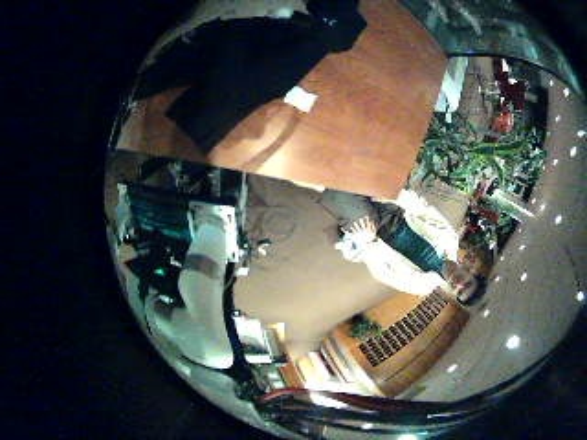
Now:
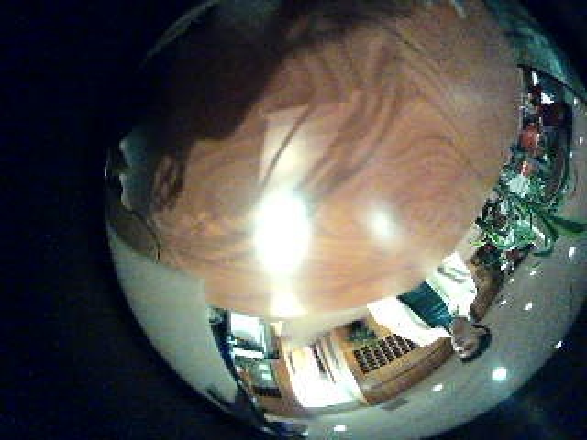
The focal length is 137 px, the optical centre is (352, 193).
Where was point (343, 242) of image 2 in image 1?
[351, 119]
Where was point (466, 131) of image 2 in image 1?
[390, 88]
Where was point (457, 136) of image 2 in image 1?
[386, 90]
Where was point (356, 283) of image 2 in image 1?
[357, 152]
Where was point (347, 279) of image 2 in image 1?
[353, 146]
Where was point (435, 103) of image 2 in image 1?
[374, 80]
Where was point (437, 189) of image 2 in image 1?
[382, 108]
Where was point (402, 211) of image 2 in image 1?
[370, 112]
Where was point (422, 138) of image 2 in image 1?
[372, 89]
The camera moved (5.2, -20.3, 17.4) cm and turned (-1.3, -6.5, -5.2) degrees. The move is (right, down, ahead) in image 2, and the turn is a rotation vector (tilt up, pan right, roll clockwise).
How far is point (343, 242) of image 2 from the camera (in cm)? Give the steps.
In image 1: (351, 119)
Lens distortion: too large to triangulate
Depth by eye ≈ 9.7 cm
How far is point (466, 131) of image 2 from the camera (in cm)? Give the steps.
In image 1: (390, 88)
Lens distortion: too large to triangulate
Depth by eye ≈ 9.0 cm
